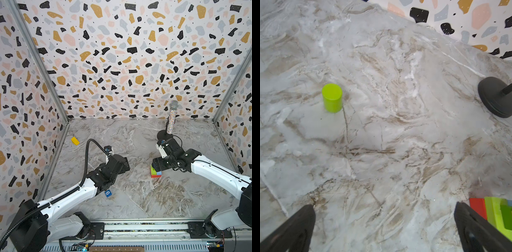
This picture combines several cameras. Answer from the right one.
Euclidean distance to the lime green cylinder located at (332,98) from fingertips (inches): 6.9
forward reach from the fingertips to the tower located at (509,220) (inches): 2.5
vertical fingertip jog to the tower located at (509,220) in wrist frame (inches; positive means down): +4.1
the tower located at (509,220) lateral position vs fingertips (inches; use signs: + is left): -7.0
